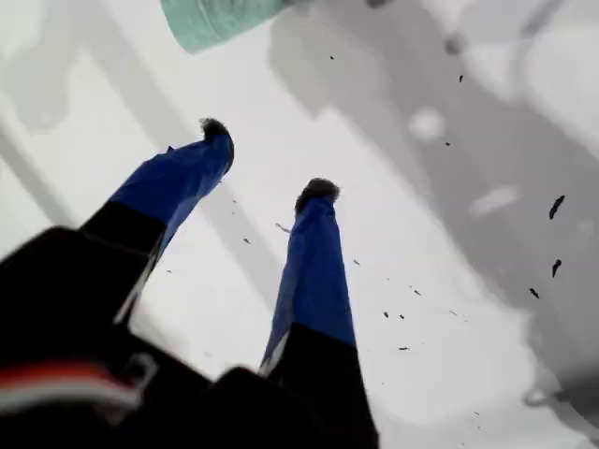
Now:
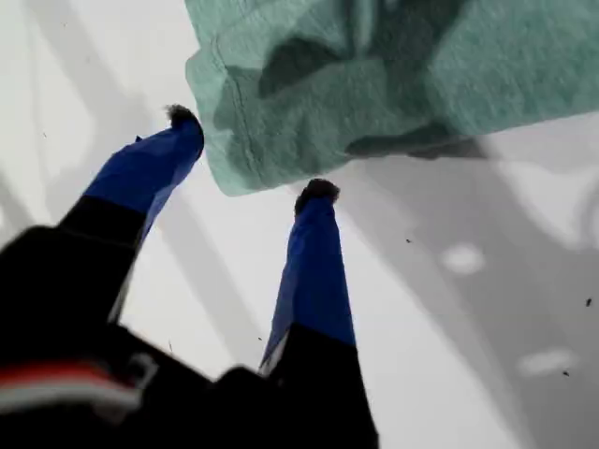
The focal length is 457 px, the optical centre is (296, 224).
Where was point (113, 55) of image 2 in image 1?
out of view
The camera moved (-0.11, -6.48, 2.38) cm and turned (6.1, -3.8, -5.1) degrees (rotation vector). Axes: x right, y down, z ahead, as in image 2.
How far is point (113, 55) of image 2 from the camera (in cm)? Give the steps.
Match in image 1: out of view, so can't triangulate
Depth by eye ≈ 19.7 cm
